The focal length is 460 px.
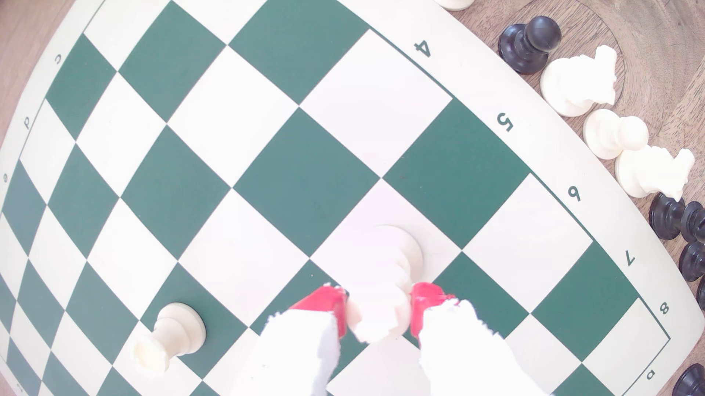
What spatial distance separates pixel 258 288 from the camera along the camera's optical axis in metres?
0.15

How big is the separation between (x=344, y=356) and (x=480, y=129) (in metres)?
0.09

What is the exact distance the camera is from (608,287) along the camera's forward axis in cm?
14.9

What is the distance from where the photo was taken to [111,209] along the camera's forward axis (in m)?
0.15

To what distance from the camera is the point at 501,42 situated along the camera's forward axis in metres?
0.14

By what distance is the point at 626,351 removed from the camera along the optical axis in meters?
0.15

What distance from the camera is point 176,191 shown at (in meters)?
0.15

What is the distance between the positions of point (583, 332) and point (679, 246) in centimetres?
5.8

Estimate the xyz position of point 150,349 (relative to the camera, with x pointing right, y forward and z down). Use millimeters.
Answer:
(-74, 129, 48)

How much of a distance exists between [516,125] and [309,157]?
2.75 inches

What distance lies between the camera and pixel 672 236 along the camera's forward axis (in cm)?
14.0

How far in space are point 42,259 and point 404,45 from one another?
18.9 centimetres

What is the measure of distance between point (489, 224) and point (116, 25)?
0.17 metres

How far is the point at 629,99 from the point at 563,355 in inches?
4.05

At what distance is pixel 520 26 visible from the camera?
0.14m

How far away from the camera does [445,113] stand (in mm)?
144

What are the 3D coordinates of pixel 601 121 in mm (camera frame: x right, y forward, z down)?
(80, 136, -30)

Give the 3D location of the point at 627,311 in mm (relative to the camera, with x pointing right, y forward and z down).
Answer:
(103, 150, 42)
